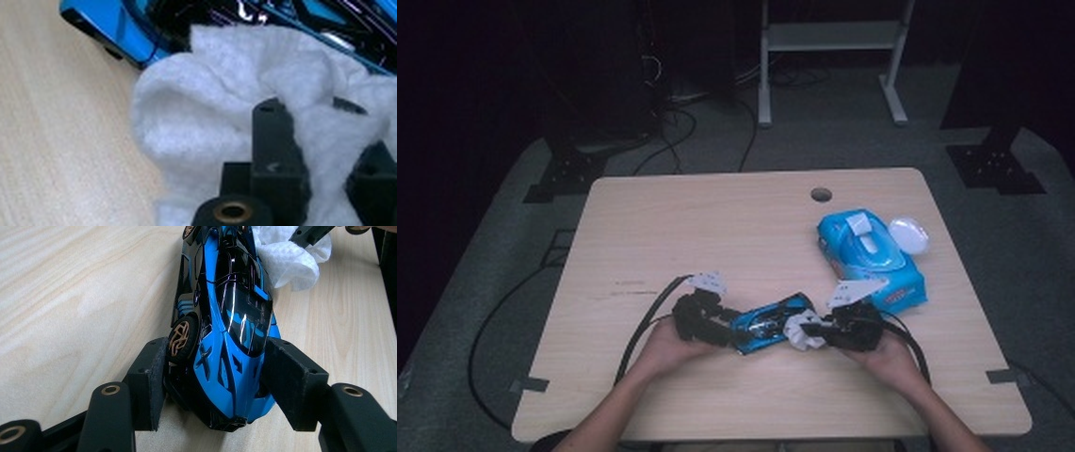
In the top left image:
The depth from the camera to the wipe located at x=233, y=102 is 9.7 cm.
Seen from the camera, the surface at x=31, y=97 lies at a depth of 17.4 cm.
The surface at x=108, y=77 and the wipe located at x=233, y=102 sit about 8.6 cm from each other.
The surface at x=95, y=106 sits 16.8 cm from the camera.
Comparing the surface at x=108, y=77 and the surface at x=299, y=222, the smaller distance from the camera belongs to the surface at x=299, y=222.
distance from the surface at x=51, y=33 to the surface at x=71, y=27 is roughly 0.8 cm
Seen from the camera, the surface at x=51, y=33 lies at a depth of 18.8 cm.
